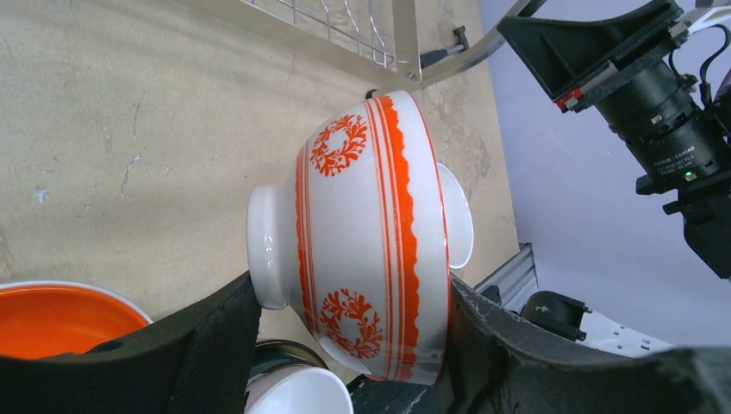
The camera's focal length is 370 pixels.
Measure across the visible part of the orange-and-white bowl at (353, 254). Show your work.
True size ≈ 8.5 cm
Opposite edges: (327, 351), (395, 93)
Size in pixels = sqrt((395 - 327)^2 + (351 - 93)^2) = 267 px
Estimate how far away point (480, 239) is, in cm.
61.7
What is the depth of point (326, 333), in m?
0.111
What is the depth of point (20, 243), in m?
0.202
